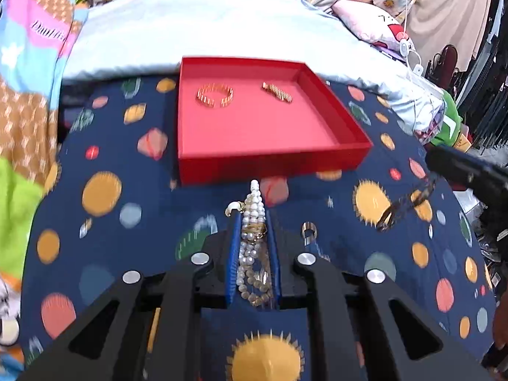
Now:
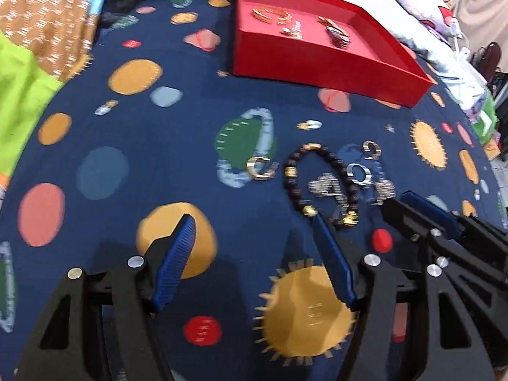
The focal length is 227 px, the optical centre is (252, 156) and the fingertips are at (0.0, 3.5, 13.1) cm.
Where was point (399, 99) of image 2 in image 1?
[341, 164]
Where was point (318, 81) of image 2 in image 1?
[258, 172]
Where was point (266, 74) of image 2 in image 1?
[209, 180]
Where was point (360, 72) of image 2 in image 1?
[295, 161]
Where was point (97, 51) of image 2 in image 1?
[64, 161]
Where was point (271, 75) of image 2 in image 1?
[213, 181]
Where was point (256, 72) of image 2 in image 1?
[200, 179]
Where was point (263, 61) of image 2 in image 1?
[204, 173]
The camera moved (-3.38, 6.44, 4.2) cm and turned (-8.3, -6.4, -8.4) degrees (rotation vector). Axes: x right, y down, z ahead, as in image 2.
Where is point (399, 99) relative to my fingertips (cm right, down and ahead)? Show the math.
Match in image 1: (341, 164)
Lens distortion: too large to triangulate
Depth by eye ≈ 23.4 cm
Right of the camera ≈ 18.2 cm
Down from the camera ≈ -7.1 cm
Offset = (right, down, depth) - fingertips = (18.2, -7.1, 23.4) - (0.0, 3.5, 13.1) = (18.2, -10.6, 10.3) cm
Between the fingers? no
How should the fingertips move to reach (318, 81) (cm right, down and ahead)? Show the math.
Match in image 1: (258, 172)
Lens distortion: too large to triangulate
Depth by eye ≈ 21.6 cm
Right of the camera ≈ 6.7 cm
Down from the camera ≈ -7.7 cm
Offset = (right, down, depth) - fingertips = (6.7, -7.7, 21.6) - (0.0, 3.5, 13.1) = (6.7, -11.2, 8.5) cm
Between the fingers? no
